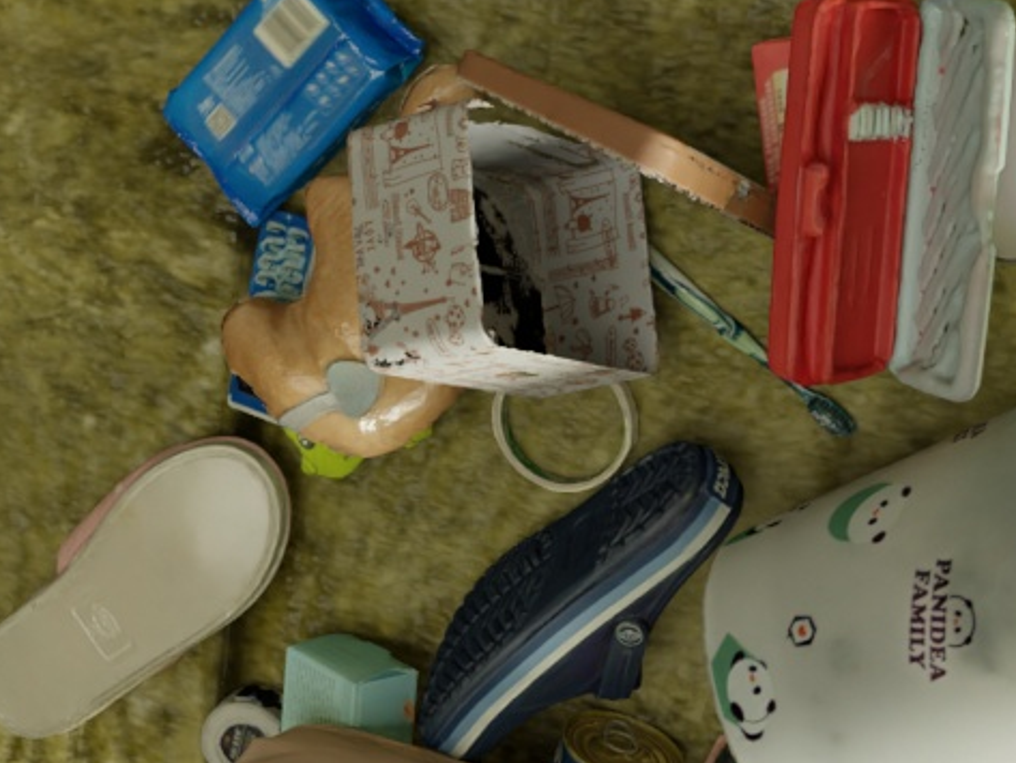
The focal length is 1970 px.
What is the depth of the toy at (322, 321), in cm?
111.8
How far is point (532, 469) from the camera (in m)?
1.143
